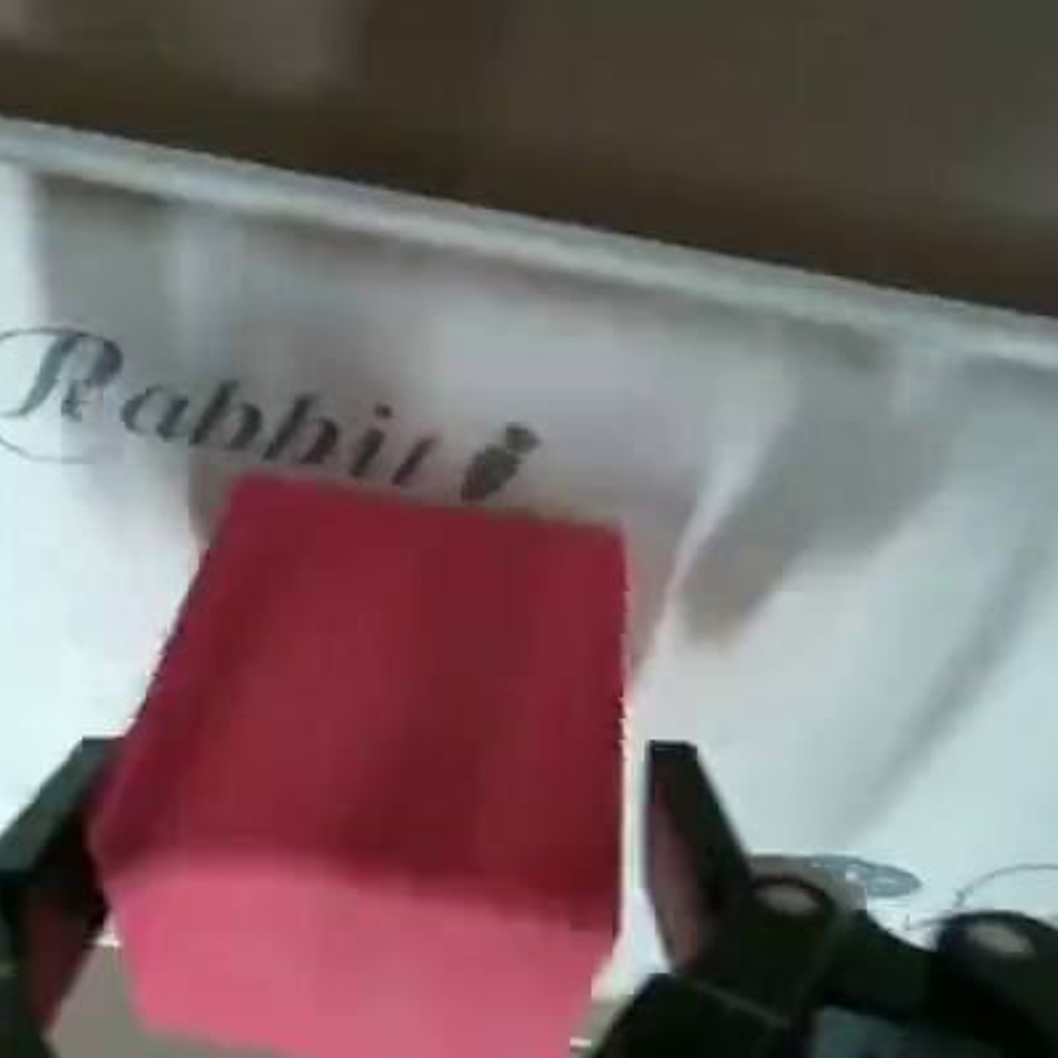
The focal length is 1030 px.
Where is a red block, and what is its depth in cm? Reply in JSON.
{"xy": [356, 831], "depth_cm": 11.6}
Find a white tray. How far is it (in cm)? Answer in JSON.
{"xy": [963, 595], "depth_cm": 15.5}
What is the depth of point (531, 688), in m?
0.133
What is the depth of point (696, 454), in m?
0.144
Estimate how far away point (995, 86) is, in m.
0.108
